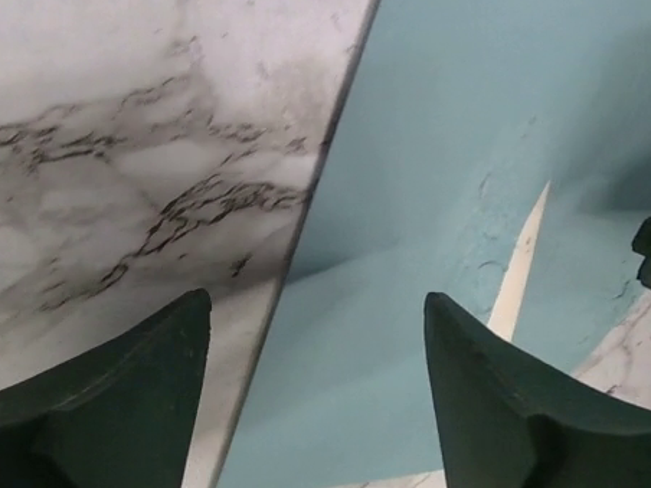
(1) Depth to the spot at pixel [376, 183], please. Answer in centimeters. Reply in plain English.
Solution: The distance from the camera to the spot at pixel [376, 183] is 16.2 centimeters.
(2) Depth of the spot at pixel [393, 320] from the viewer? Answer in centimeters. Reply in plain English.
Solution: Seen from the camera, the spot at pixel [393, 320] lies at a depth of 19.0 centimeters.
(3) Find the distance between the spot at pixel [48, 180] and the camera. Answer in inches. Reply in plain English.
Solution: In this image, the depth of the spot at pixel [48, 180] is roughly 4.9 inches.
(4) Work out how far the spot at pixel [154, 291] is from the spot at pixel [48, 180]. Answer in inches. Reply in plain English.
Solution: The estimated distance from the spot at pixel [48, 180] to the spot at pixel [154, 291] is 1.5 inches.
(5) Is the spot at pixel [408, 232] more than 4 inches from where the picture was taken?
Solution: Yes
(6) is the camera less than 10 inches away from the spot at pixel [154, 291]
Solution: Yes
